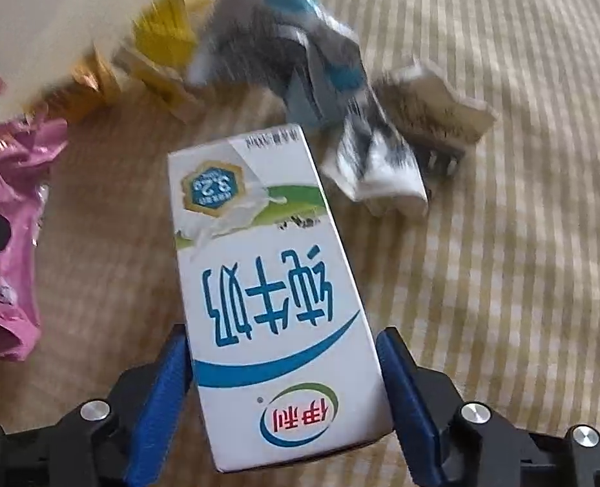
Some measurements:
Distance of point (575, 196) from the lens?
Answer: Point (575, 196) sits about 15.6 cm away.
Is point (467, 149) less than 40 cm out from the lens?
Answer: yes
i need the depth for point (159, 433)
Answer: 7.9 cm or so.
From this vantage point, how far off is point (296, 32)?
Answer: Somewhere near 15.3 cm.
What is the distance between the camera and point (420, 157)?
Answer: Looks like 16.0 cm.
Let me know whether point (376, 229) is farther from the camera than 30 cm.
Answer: no
